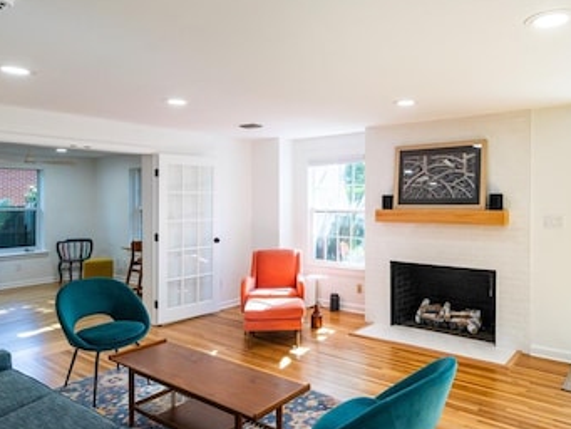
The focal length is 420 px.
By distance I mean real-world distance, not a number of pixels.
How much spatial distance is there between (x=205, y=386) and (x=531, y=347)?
3.06 m

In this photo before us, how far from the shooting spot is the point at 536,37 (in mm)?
1996

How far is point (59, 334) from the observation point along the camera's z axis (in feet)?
16.5

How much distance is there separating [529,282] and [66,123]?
15.8 feet

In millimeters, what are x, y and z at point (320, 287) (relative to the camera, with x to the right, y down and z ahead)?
(523, 994, 5732)

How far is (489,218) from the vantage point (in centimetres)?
381

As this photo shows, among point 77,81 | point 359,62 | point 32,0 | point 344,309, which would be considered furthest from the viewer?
point 344,309

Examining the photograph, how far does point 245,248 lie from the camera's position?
621 centimetres

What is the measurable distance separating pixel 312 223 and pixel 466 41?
394 cm

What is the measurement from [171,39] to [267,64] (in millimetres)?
589

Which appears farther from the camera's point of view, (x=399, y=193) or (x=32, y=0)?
(x=399, y=193)

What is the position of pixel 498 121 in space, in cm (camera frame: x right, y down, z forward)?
(211, -92, 388)

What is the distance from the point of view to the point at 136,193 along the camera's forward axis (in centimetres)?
804

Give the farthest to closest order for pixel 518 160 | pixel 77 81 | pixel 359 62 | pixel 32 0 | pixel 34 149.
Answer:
pixel 34 149 → pixel 518 160 → pixel 77 81 → pixel 359 62 → pixel 32 0

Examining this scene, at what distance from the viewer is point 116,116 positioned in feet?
14.8

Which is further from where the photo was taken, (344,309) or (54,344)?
(344,309)

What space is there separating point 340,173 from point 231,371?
11.4 ft

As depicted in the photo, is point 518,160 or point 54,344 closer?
point 518,160

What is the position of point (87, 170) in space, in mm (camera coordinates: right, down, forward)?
(-3705, -862, 8615)

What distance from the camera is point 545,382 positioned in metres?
3.14

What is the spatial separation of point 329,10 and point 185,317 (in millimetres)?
4455

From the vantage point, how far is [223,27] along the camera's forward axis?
81.9 inches

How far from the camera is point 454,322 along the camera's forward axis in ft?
14.1
